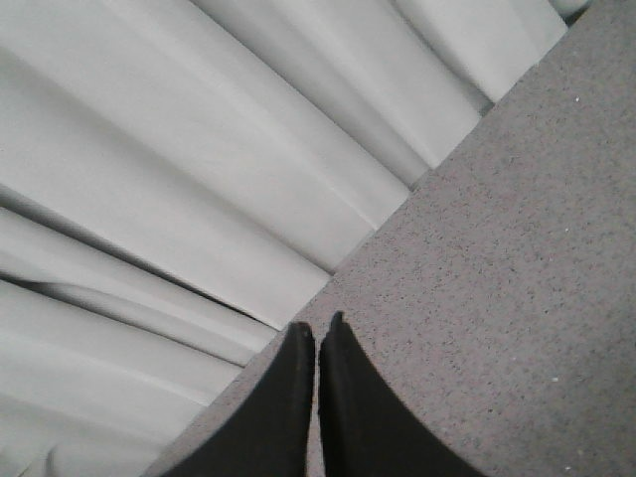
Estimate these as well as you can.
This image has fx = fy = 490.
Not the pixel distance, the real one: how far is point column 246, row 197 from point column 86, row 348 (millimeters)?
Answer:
It comes to 242mm.
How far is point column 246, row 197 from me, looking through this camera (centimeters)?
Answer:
About 58.3cm from the camera.
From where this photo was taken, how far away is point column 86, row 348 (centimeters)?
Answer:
That's 54.4cm.
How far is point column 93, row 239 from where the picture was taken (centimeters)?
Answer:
About 51.3cm from the camera.
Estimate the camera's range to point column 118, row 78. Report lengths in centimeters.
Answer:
Somewhere near 47.0cm.
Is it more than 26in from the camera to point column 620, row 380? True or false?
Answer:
False
